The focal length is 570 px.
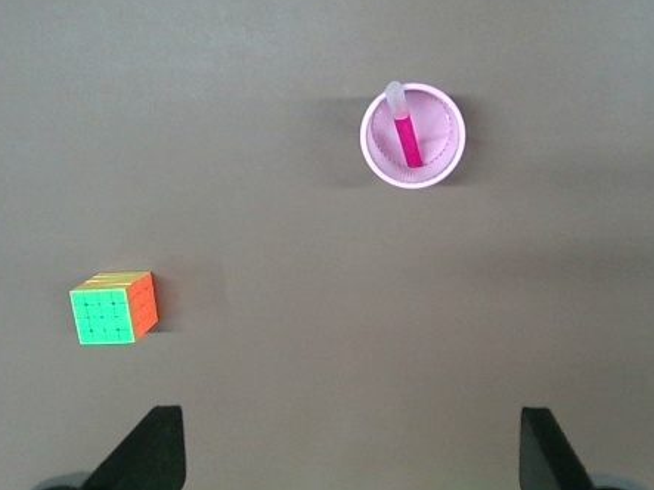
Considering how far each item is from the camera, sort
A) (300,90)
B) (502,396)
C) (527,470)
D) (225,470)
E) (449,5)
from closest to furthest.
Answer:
(527,470) < (449,5) < (300,90) < (502,396) < (225,470)

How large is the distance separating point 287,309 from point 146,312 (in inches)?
5.91

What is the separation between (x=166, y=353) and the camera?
0.678 m

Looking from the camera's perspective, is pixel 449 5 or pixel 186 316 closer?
pixel 449 5

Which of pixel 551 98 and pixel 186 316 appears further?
pixel 186 316

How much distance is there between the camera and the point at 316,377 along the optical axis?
66.0 centimetres

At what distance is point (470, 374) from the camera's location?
633 mm

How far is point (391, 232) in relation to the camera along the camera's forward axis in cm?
60.4

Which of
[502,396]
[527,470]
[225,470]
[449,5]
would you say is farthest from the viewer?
[225,470]

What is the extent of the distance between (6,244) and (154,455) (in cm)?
61.8

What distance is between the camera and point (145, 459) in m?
0.133

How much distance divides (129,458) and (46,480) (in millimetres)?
728

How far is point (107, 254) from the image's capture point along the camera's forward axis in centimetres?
65.6

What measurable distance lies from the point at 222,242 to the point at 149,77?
0.606 ft

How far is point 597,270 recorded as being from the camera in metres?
0.583

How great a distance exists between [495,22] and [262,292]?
0.372 m

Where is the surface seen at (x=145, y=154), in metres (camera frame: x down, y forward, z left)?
(-0.096, 0.620, 0.189)

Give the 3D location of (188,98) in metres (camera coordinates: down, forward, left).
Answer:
(-0.151, 0.598, 0.141)

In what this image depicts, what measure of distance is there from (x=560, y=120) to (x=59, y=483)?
0.722 m

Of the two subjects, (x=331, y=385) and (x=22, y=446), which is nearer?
(x=331, y=385)

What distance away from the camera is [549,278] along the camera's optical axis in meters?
0.592

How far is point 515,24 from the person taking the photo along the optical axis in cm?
53.3

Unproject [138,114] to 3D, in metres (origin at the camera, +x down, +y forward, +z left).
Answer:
(-0.136, 0.610, 0.194)
